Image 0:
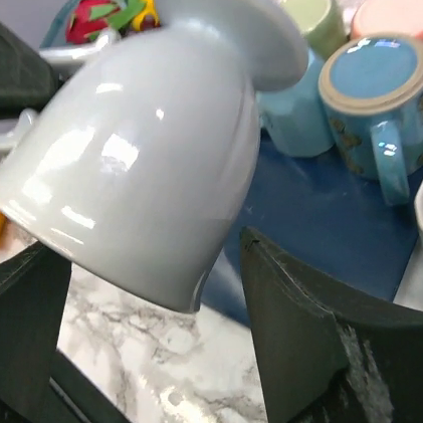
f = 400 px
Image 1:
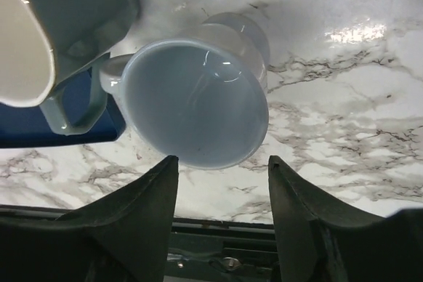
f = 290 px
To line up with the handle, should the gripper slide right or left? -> Left.
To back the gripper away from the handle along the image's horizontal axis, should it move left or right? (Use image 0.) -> Left.
